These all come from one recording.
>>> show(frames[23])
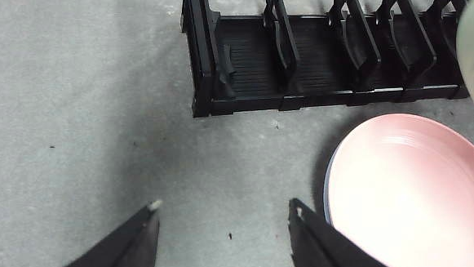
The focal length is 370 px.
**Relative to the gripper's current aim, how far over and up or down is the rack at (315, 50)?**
right by 10.3 centimetres, then up by 0.0 centimetres

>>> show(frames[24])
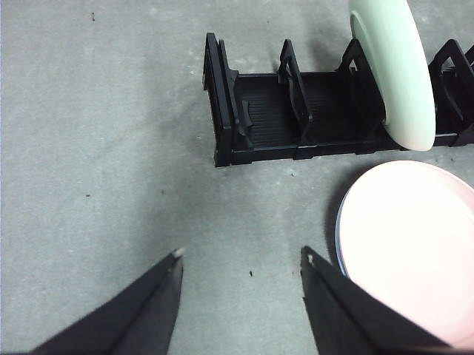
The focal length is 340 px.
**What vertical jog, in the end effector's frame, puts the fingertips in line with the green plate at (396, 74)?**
up by 5.4 centimetres

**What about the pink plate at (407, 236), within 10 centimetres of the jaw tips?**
no

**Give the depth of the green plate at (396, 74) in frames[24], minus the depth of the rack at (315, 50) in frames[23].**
-14.7 centimetres

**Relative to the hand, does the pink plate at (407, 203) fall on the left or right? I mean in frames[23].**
right

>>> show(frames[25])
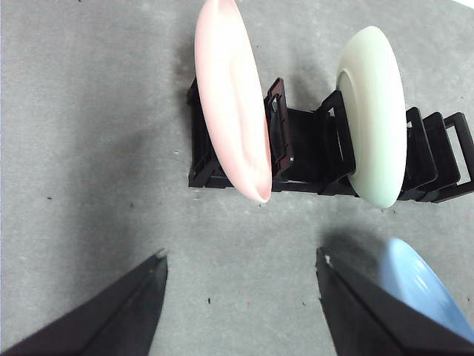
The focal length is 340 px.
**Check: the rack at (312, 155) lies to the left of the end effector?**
no

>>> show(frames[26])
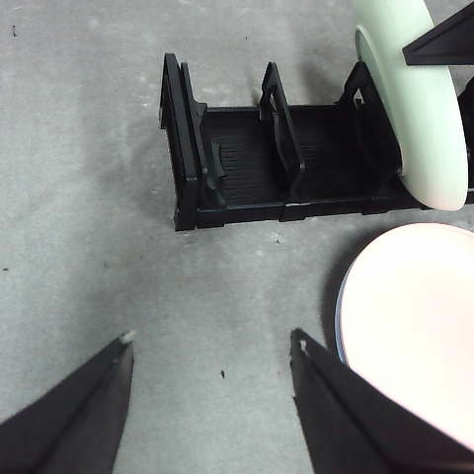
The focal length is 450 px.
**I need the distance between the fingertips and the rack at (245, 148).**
roughly 31.3 centimetres

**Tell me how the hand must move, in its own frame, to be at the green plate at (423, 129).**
right by 13.0 centimetres, then up by 3.6 centimetres, then forward by 18.2 centimetres

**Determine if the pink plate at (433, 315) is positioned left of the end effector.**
no

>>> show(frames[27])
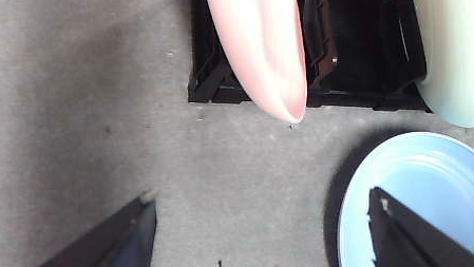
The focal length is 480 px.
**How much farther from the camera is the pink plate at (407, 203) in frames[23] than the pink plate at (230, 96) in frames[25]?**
12.6 centimetres

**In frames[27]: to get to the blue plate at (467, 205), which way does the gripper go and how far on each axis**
right by 18.0 centimetres, then down by 17.6 centimetres, then forward by 26.1 centimetres

